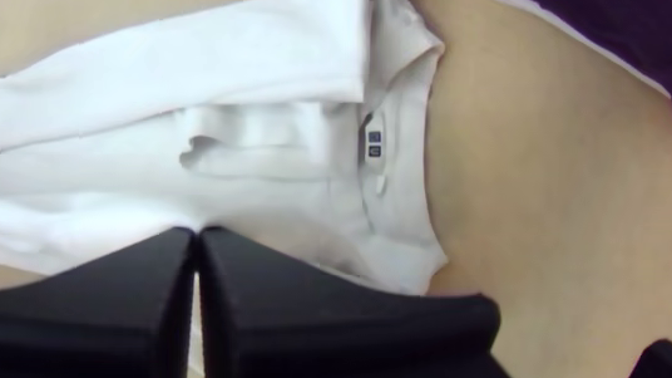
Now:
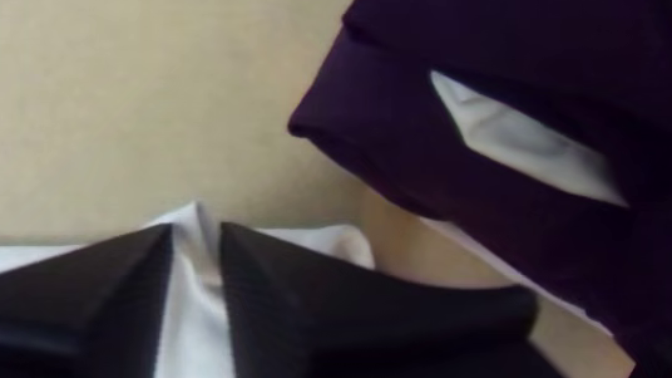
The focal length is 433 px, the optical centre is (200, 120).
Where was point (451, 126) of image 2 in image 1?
out of view
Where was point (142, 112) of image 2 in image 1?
out of view
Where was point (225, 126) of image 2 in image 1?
out of view
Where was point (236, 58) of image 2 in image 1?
out of view
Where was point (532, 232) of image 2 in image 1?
out of view
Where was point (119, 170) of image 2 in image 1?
out of view
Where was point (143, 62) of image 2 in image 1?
out of view
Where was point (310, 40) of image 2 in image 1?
out of view
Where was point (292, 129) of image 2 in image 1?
out of view
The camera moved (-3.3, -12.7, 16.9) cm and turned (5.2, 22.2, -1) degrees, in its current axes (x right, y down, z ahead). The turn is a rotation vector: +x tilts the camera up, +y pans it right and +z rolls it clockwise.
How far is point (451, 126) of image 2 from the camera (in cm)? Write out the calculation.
Match in image 1: out of view, so can't triangulate
Depth by eye ≈ 10.5 cm
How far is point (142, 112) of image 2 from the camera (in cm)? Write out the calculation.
Match in image 1: out of view, so can't triangulate
Depth by eye ≈ 20.8 cm
